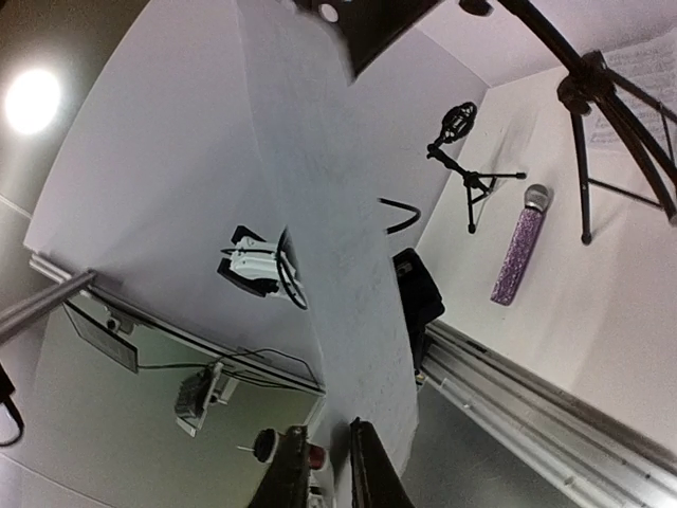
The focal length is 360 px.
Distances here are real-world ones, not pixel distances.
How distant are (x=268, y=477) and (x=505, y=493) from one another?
53.0 cm

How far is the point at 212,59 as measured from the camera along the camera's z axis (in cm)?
78.5

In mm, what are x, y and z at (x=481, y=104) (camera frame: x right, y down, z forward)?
(456, -456, 973)

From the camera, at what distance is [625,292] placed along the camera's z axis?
1.294 feet

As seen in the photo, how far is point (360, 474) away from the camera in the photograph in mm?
70

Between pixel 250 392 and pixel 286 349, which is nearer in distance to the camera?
pixel 286 349

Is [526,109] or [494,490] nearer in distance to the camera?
[494,490]

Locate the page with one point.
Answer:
(349, 266)

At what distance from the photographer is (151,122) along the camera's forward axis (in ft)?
2.508

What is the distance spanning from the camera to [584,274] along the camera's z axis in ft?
1.557

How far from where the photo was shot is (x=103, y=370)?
1.090 m

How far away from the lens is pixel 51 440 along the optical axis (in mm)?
1033

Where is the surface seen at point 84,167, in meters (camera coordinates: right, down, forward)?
(-0.599, -0.211, 0.725)

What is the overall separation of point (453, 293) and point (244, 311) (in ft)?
1.655

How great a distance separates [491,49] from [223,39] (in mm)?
719

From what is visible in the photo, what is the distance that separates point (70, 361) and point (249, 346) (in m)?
0.769

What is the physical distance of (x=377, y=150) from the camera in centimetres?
94.0
